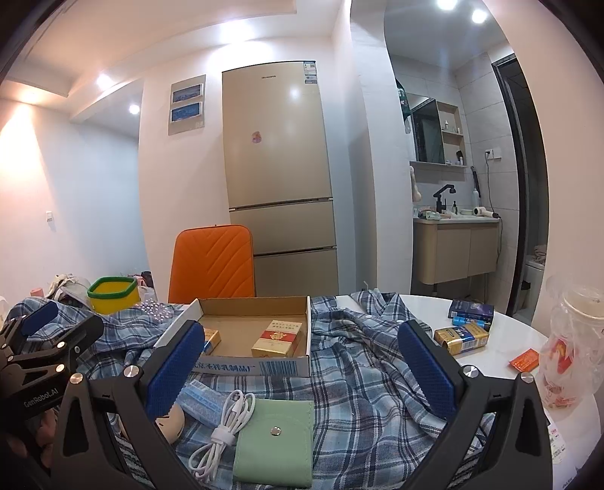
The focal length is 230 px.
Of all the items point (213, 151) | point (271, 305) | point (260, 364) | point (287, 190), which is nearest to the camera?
point (260, 364)

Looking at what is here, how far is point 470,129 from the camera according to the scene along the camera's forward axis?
4.822 ft

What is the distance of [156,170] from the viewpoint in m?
1.490

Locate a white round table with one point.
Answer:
(502,354)

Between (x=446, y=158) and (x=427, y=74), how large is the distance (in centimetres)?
85.3

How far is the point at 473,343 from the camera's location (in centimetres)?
26.2

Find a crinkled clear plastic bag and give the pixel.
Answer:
(570, 339)

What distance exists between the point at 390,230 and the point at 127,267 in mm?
3341

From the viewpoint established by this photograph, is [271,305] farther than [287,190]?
No

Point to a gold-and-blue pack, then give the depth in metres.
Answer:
(461, 337), 0.271 metres

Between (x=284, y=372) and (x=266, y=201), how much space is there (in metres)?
0.934

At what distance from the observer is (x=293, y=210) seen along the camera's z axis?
111.9 centimetres

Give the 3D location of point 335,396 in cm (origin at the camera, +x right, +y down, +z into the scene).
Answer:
(3.9, 16.6, 23.2)

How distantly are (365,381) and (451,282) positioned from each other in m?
1.989

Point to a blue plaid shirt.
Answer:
(362, 377)

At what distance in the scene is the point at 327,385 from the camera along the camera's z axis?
0.245 metres

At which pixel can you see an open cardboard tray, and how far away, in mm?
(245, 368), 279 mm

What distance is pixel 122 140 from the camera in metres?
2.335

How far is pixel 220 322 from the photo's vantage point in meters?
0.434

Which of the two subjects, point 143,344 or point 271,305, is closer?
point 143,344

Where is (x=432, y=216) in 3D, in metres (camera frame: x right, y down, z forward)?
(0.773, -0.222, 1.207)

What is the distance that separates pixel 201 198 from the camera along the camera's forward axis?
5.137 feet

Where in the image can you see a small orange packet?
[524, 358]
